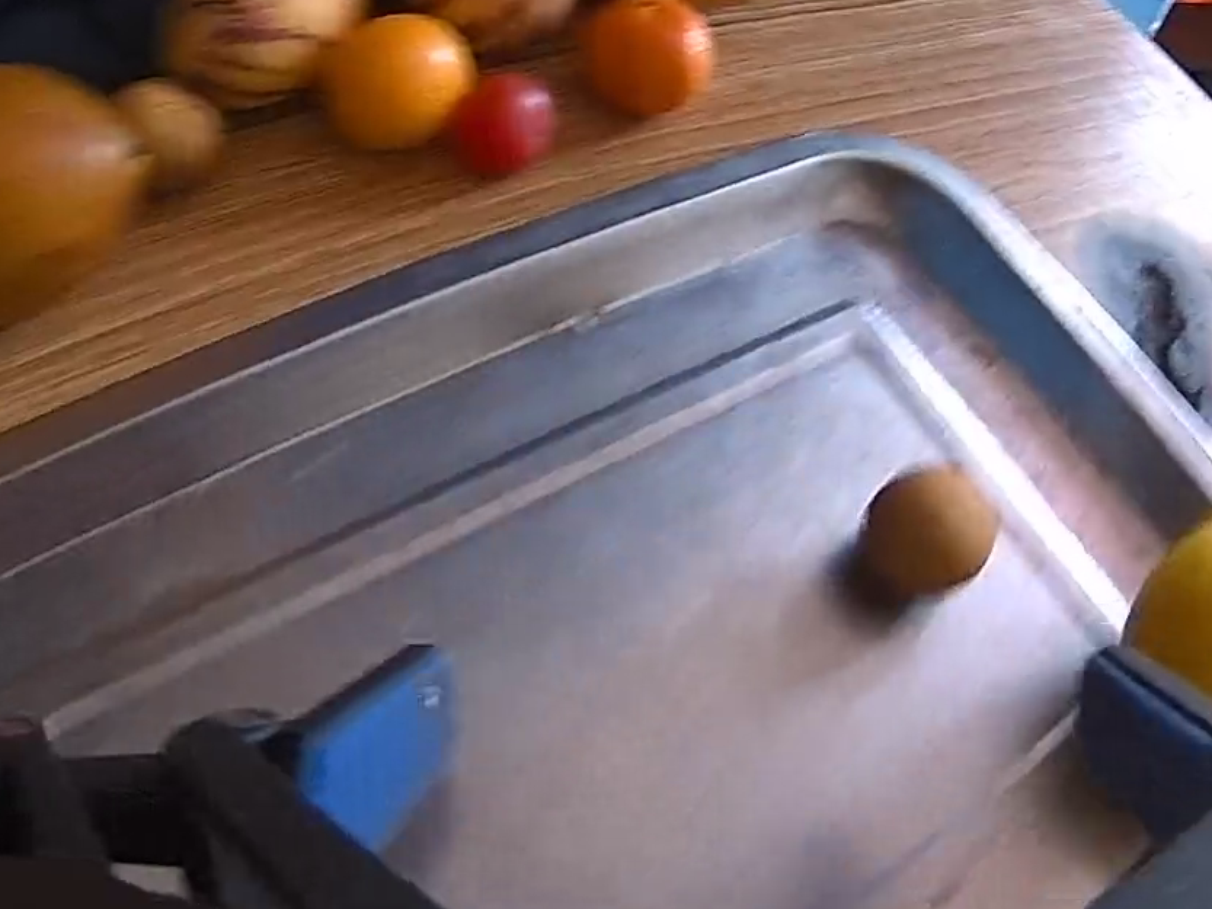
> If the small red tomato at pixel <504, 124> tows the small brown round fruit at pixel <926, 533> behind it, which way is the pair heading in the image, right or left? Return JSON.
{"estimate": "left"}
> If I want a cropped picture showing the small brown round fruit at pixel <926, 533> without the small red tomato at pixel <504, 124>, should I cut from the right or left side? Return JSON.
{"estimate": "left"}
